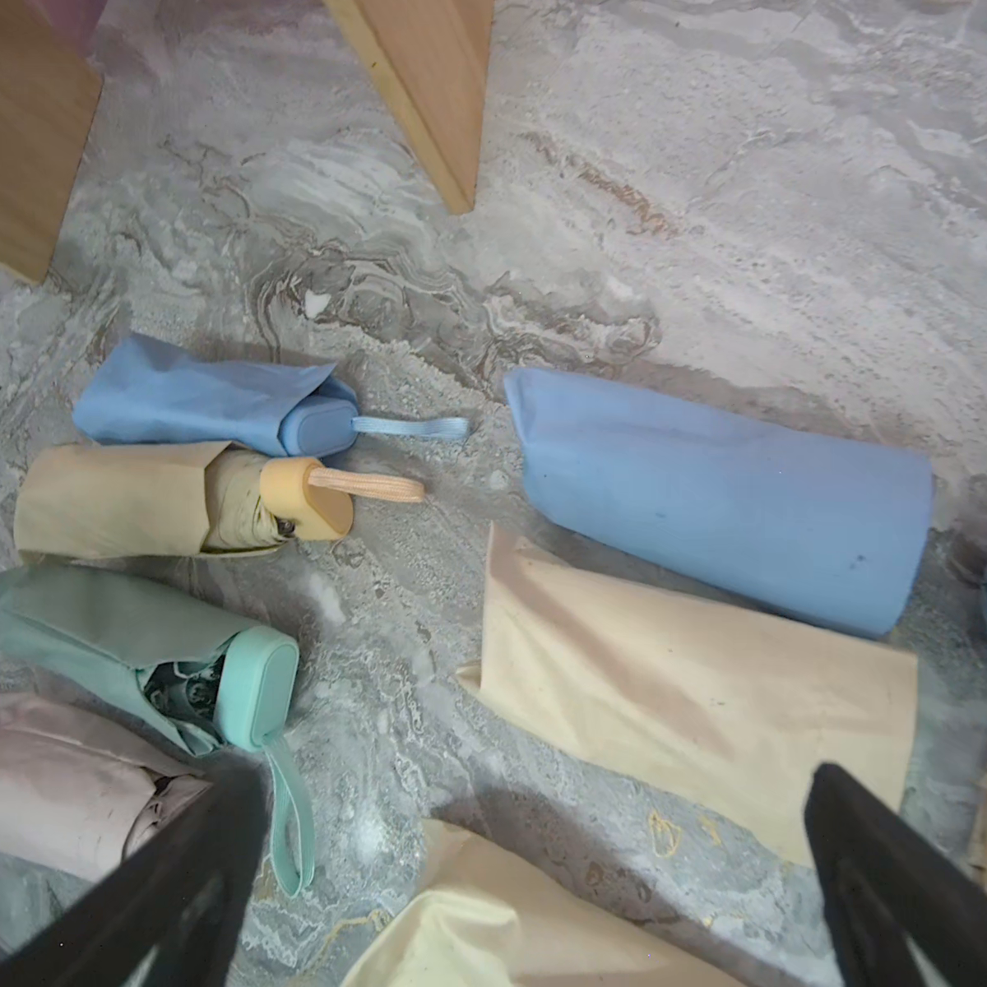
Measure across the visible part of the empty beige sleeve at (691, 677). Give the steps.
Physical size ≈ 7.2 cm
Endpoints: (658, 789), (715, 602)
Size in the image = √((715 - 658)² + (789 - 602)²) = 195 px
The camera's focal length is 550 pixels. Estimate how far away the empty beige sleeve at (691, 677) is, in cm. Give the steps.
Depth = focal length × physical size / size in the image = 550 × 7.2 / 195 = 20.3 cm
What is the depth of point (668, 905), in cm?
22.3
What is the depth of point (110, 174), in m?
0.467
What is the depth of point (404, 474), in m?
0.310
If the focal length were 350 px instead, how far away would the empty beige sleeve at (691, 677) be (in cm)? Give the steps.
Depth = focal length × physical size / size in the image = 350 × 7.2 / 195 = 12.9 cm
